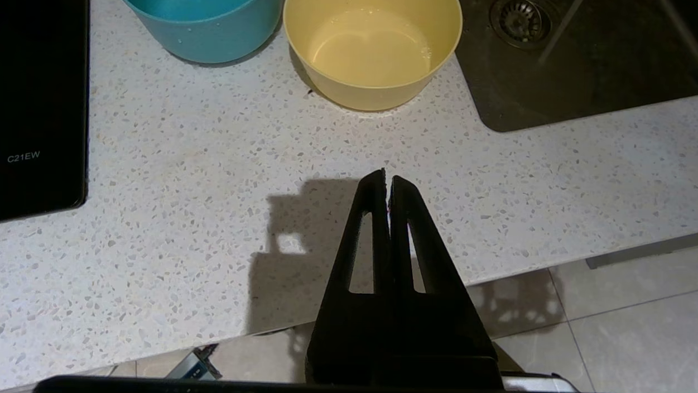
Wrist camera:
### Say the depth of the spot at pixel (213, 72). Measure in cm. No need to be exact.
28 cm

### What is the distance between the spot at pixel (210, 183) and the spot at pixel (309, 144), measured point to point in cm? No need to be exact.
8 cm

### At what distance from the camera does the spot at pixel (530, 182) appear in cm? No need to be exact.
26 cm

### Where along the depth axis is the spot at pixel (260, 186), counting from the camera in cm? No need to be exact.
26 cm

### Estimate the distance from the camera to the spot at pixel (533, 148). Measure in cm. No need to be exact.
27 cm

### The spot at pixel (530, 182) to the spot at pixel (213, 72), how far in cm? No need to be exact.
25 cm

